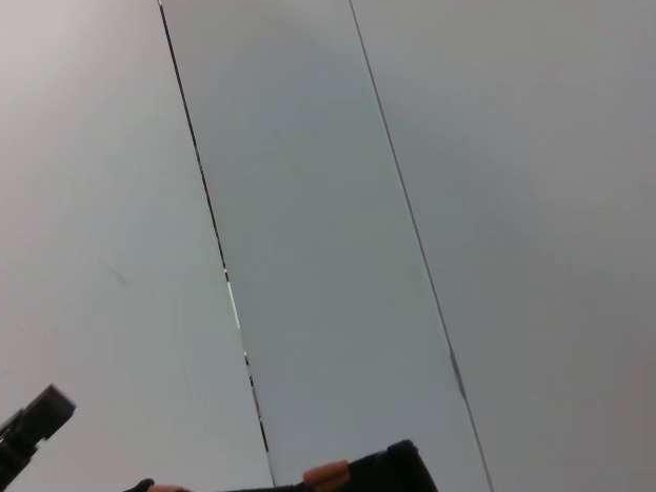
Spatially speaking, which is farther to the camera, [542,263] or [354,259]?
[354,259]

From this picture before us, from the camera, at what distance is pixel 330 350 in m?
0.80

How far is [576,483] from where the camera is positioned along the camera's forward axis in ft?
1.85

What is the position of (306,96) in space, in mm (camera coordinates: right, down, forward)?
(-26, -187, 800)

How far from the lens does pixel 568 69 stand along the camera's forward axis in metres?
0.55

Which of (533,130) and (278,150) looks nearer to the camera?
(533,130)

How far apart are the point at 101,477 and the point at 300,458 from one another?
9.87 inches

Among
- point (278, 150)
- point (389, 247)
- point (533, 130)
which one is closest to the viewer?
point (533, 130)

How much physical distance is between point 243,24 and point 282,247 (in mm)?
313

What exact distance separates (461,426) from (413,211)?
229mm

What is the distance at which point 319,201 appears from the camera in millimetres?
797

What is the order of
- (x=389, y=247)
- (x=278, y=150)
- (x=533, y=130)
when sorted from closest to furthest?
(x=533, y=130)
(x=389, y=247)
(x=278, y=150)

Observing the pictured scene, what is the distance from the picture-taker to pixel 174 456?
856 mm

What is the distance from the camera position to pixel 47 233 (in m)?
0.84

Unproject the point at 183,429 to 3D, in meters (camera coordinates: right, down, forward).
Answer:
(-0.196, 0.249, 0.871)

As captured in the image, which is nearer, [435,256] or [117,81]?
[435,256]

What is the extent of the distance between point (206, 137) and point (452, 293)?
0.50m

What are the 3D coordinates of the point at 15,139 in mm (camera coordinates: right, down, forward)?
(-408, -139, 845)

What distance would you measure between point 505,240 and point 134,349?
51.9cm

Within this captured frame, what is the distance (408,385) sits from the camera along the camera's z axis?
705mm

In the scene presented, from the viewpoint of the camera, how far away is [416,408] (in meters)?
0.70

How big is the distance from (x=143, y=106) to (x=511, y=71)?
0.59 m

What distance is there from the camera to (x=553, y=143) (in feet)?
1.85
